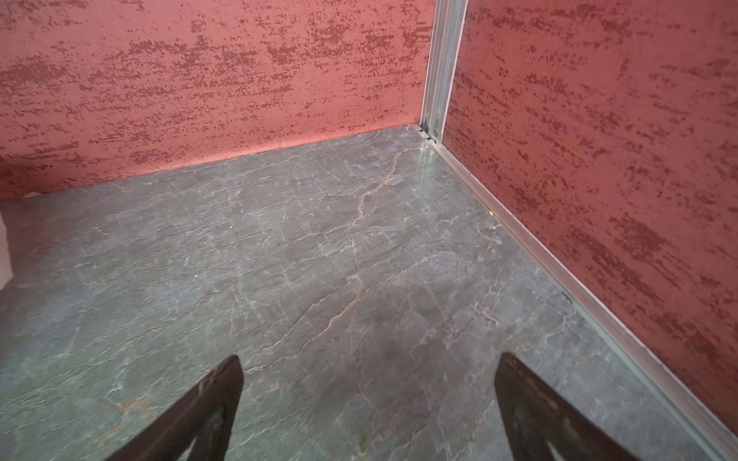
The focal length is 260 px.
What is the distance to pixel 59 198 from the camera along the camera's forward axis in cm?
33.5

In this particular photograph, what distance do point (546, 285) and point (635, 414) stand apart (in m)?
0.095

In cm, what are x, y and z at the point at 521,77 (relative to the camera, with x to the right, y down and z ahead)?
(18.7, -16.4, 31.0)

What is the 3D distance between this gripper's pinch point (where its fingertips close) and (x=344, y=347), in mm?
121

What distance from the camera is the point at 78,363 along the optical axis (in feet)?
0.664

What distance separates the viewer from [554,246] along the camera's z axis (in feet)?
1.050

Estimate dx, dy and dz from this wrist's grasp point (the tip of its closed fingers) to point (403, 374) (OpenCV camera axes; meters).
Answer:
(0.030, 0.055, 0.099)

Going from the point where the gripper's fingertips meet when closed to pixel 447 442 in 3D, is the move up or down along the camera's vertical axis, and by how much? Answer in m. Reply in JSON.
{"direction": "down", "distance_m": 0.081}

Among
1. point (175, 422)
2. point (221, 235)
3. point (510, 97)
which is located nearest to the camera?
point (175, 422)

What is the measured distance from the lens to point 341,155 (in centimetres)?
38.9

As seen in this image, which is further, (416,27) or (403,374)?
(416,27)

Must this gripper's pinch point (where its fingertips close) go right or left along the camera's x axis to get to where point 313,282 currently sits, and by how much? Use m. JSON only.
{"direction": "left", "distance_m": 0.048}

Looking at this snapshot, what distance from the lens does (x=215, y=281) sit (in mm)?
250

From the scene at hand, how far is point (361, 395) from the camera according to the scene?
0.185 metres

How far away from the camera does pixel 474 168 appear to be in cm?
42.7

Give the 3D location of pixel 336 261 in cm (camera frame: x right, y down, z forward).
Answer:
(-2.8, 3.5, 26.3)

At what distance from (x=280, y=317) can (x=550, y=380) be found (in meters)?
0.214

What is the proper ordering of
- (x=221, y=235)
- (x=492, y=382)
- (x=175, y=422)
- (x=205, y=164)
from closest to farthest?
(x=175, y=422), (x=492, y=382), (x=221, y=235), (x=205, y=164)

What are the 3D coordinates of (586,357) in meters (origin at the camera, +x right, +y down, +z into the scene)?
(0.171, 0.096, 0.199)

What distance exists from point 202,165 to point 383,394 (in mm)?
369

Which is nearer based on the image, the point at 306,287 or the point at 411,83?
the point at 306,287

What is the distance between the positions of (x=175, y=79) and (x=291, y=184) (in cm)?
19.1

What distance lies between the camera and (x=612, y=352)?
0.659ft

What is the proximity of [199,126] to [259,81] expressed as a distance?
10.9 cm

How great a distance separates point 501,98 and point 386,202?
0.672 feet

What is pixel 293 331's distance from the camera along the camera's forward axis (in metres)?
0.216
